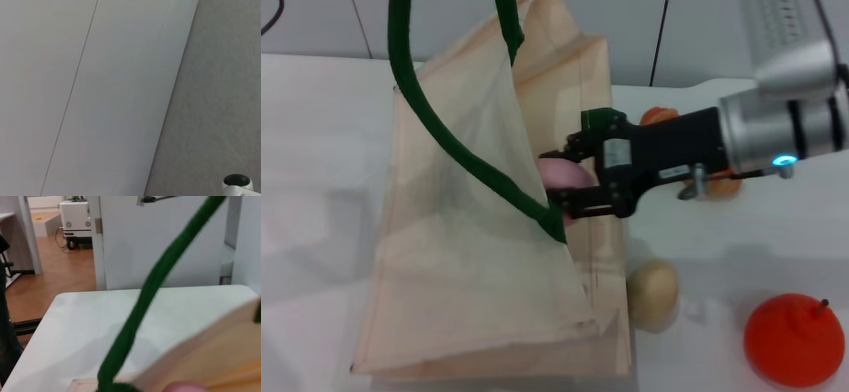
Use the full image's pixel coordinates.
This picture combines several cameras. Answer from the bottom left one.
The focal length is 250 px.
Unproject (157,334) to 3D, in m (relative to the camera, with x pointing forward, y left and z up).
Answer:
(0.629, -0.062, -0.102)

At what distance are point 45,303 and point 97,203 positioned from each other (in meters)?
1.645

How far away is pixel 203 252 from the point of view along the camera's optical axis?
893mm

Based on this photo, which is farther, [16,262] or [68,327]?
[16,262]

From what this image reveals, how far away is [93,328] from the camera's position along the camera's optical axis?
674 millimetres

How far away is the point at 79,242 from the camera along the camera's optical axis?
3.854 meters

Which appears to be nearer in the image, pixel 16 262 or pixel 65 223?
pixel 16 262

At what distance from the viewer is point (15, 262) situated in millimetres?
2927

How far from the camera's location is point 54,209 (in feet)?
14.988

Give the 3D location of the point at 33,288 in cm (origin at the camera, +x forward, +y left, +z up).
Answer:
(260.6, 104.3, 6.4)

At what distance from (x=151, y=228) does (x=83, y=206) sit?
3.097m

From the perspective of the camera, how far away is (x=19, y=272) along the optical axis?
2.967 meters

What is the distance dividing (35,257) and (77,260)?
0.639 meters

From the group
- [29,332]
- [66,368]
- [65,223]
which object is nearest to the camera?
[66,368]

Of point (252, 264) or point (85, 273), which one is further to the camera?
point (85, 273)

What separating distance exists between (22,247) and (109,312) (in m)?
2.496

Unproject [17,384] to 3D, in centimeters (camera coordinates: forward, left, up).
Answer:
(49.7, 23.1, -17.9)

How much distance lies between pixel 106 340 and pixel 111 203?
46.1 centimetres

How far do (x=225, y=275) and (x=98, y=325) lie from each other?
0.567m

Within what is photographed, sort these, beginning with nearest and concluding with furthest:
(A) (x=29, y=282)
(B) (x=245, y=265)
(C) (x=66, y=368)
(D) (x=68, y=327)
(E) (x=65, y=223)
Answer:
1. (C) (x=66, y=368)
2. (D) (x=68, y=327)
3. (B) (x=245, y=265)
4. (A) (x=29, y=282)
5. (E) (x=65, y=223)

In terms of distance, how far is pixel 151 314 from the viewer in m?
0.725

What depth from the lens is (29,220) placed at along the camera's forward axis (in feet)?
9.144

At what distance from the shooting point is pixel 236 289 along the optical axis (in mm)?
856
